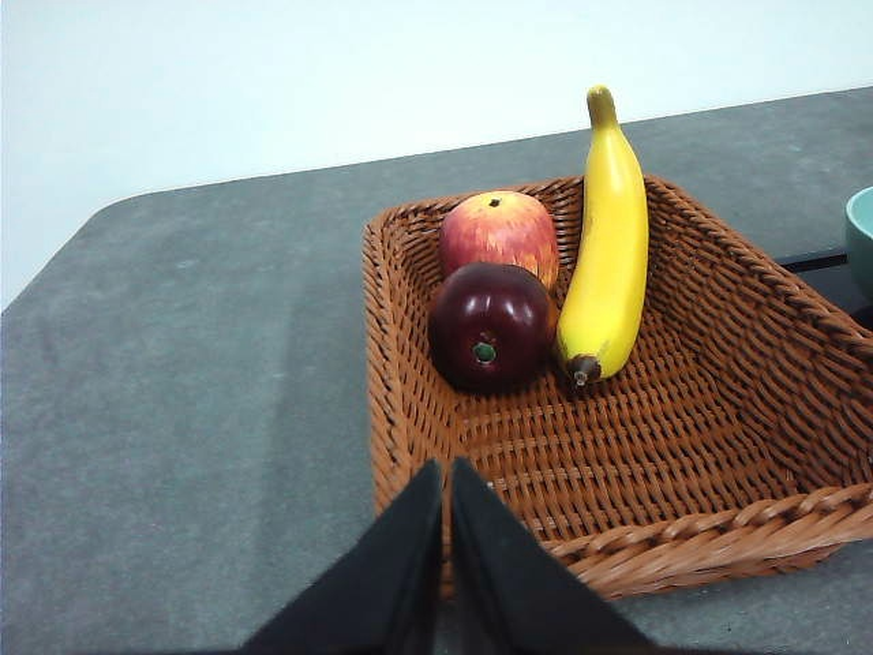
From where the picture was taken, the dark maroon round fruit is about 29.1 cm away.
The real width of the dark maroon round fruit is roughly 6.1 cm.
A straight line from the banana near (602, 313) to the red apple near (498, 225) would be 7.8 cm long.
